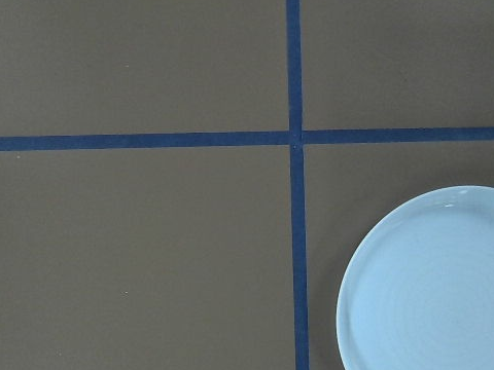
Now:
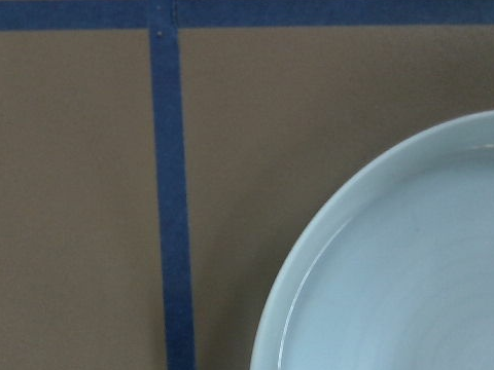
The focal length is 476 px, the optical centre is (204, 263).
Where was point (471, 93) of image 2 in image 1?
[444, 173]
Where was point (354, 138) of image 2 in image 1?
[385, 196]
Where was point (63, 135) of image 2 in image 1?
[249, 193]
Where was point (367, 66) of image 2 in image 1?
[392, 161]
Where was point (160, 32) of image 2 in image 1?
[294, 146]
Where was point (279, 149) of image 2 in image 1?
[349, 201]
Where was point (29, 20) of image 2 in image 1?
[234, 139]
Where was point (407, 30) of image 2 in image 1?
[412, 143]
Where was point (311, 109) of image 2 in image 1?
[364, 182]
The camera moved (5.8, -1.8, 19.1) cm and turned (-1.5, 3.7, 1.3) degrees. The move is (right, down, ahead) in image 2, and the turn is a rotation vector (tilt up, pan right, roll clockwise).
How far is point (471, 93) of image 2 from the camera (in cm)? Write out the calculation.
Same point in image 1: (444, 173)
Lens distortion: too large to triangulate
Estimated depth ~ 17.1 cm
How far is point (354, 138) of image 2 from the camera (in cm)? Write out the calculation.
Same point in image 1: (385, 196)
Lens distortion: small
With the camera's turn undone = (385, 196) rotated by (1.5, -3.7, -1.3) degrees = (350, 181)
Parallax in y = 181 - 138 = 43 px
Pixels from centre = 181 - 263 = -82 px
Depth = (focal length * move down - pixels from centre * move ahead) / parallax = (476 * (-1.8) - (-82) * 19.1) / 43 = (-856.8 - (-1566.2)) / 43 = 709.4 / 43 = 16.5 cm
